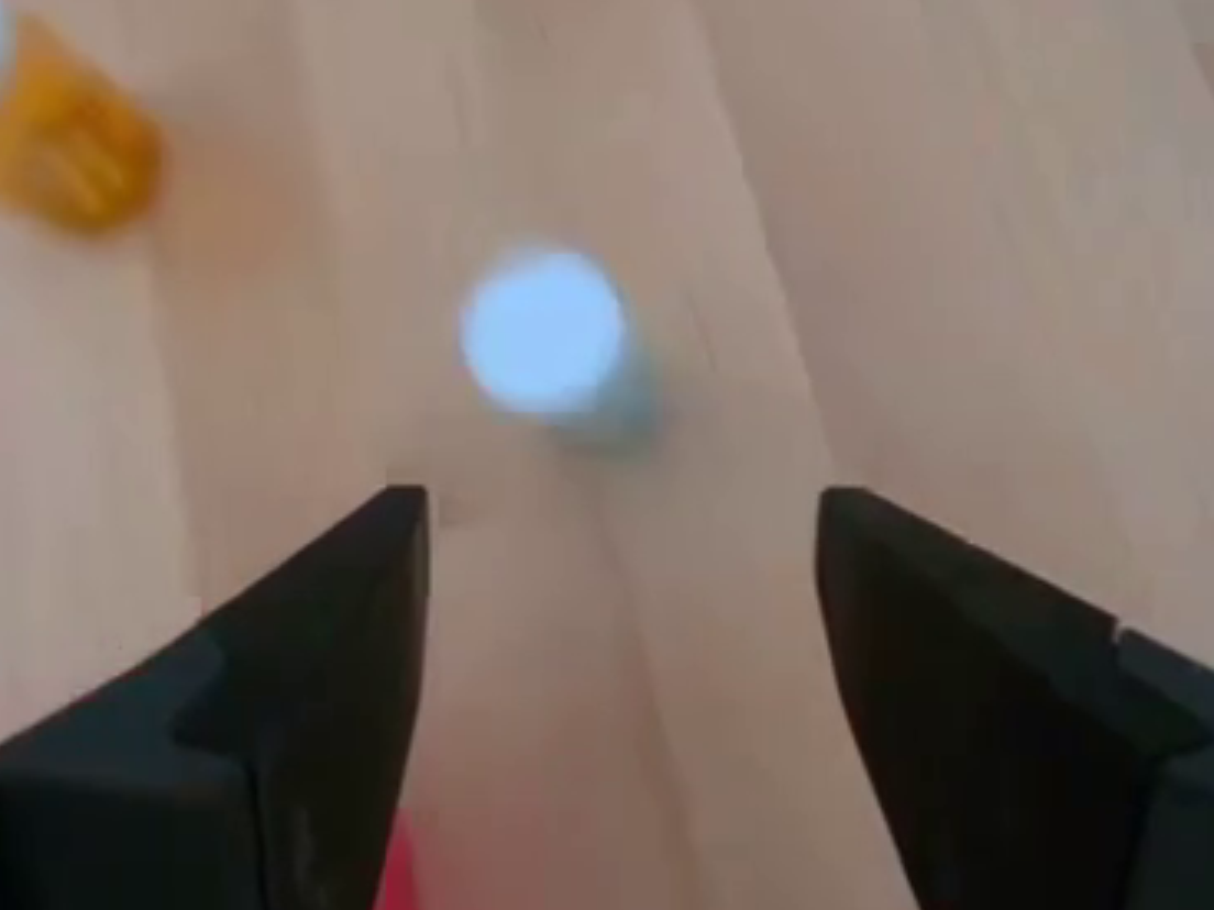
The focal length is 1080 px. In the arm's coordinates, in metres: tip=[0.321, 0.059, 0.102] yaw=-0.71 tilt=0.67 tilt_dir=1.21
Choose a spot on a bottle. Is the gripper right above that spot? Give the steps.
Bottle: at (552, 347)
Spot straight below the gripper: (740, 583)
Gap right in the picture ≈ -0.022 m
Gap up in the picture ≈ 0.033 m
Picture right, in the arm's axes = (cos(yaw), sin(yaw)) = (cos(-0.71), sin(-0.71)) = (0.758, -0.652)
Picture up, in the arm's axes = (-sin(yaw), cos(yaw)) = (0.652, 0.758)
Move = gap right × picture right + gap up × picture up = -0.022 × (0.758, -0.652) + 0.033 × (0.652, 0.758) = (0.005, 0.039) m
Goal = tip + move = (0.321, 0.059) + (0.005, 0.039) = (0.326, 0.098) m
Length of the move = √(0.005² + 0.039²) = 0.039 m
Lined up (within 0.02 m)? 0.039 ≥ 0.02, so no
